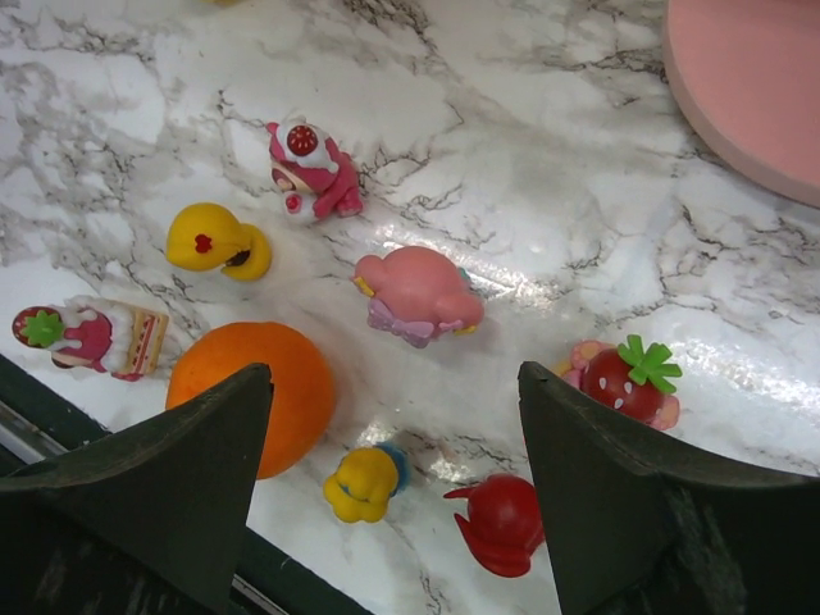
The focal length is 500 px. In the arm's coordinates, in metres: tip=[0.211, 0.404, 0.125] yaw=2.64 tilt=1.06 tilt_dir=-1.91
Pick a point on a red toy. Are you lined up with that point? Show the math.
Red toy: at (502, 532)
Spot straight below the gripper: (464, 384)
Offset right in the image: about 0.021 m
Offset up in the image: about -0.058 m
Image right, in the arm's axes = (cos(yaw), sin(yaw)) = (cos(2.64), sin(2.64)) = (-0.877, 0.481)
Image up, in the arm's axes = (-sin(yaw), cos(yaw)) = (-0.481, -0.877)
Move = offset right * image right + offset up * image up = 0.021 * (-0.877, 0.481) + (-0.058) * (-0.481, -0.877) = (0.009, 0.061) m
Target = tip + move = (0.211, 0.404) + (0.009, 0.061) = (0.220, 0.465) m
Length of the move = sqrt(0.009^2 + 0.061^2) = 0.062 m
Lined up (within 0.02 m)? 0.062 >= 0.02, so no
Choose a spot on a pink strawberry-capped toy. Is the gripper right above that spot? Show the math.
Pink strawberry-capped toy: at (423, 300)
Spot straight below the gripper: (464, 384)
Offset right in the image: about -0.006 m
Offset up in the image: about 0.033 m
Image right, in the arm's axes = (cos(yaw), sin(yaw)) = (cos(2.64), sin(2.64)) = (-0.877, 0.481)
Image up, in the arm's axes = (-sin(yaw), cos(yaw)) = (-0.481, -0.877)
Move = offset right * image right + offset up * image up = -0.006 * (-0.877, 0.481) + 0.033 * (-0.481, -0.877) = (-0.011, -0.032) m
Target = tip + move = (0.211, 0.404) + (-0.011, -0.032) = (0.200, 0.372) m
Length of the move = sqrt((-0.011)^2 + (-0.032)^2) = 0.034 m
Lined up (within 0.02 m)? 0.034 >= 0.02, so no
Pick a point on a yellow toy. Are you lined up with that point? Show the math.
Yellow toy: at (372, 474)
Spot straight below the gripper: (464, 384)
Offset right in the image: about -0.031 m
Offset up in the image: about -0.037 m
Image right, in the arm's axes = (cos(yaw), sin(yaw)) = (cos(2.64), sin(2.64)) = (-0.877, 0.481)
Image up, in the arm's axes = (-sin(yaw), cos(yaw)) = (-0.481, -0.877)
Move = offset right * image right + offset up * image up = -0.031 * (-0.877, 0.481) + (-0.037) * (-0.481, -0.877) = (0.045, 0.018) m
Target = tip + move = (0.211, 0.404) + (0.045, 0.018) = (0.256, 0.422) m
Length of the move = sqrt(0.045^2 + 0.018^2) = 0.048 m
Lined up (within 0.02 m)? 0.048 >= 0.02, so no
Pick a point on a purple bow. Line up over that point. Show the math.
Purple bow: at (417, 333)
Spot straight below the gripper: (464, 384)
Offset right in the image: about -0.009 m
Offset up in the image: about 0.020 m
Image right, in the arm's axes = (cos(yaw), sin(yaw)) = (cos(2.64), sin(2.64)) = (-0.877, 0.481)
Image up, in the arm's axes = (-sin(yaw), cos(yaw)) = (-0.481, -0.877)
Move = offset right * image right + offset up * image up = -0.009 * (-0.877, 0.481) + 0.020 * (-0.481, -0.877) = (-0.002, -0.022) m
Target = tip + move = (0.211, 0.404) + (-0.002, -0.022) = (0.209, 0.382) m
Length of the move = sqrt((-0.002)^2 + (-0.022)^2) = 0.022 m
Lined up to begin with (within 0.02 m)? 0.022 >= 0.02, so no
